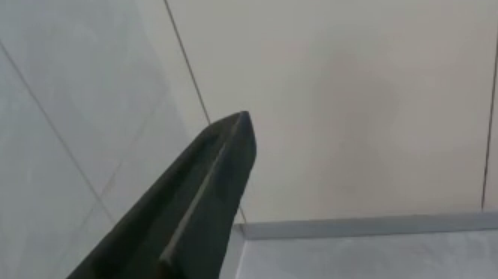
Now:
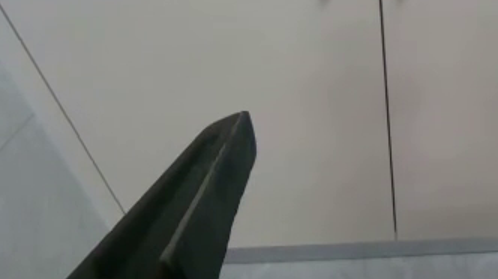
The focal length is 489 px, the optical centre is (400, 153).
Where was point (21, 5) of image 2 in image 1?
out of view
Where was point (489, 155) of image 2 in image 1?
out of view
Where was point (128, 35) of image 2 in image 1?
[268, 6]
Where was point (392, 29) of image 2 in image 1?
out of view
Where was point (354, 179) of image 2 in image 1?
[453, 149]
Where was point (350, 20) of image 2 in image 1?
out of view
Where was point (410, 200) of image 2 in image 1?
out of view
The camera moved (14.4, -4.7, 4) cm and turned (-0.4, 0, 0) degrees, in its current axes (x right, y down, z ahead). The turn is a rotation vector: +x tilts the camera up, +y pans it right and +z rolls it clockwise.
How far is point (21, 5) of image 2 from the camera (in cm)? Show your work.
Same point in image 1: out of view, so can't triangulate
Depth ≈ 50.6 cm
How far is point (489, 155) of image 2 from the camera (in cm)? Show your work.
Same point in image 1: out of view, so can't triangulate
Depth ≈ 66.9 cm
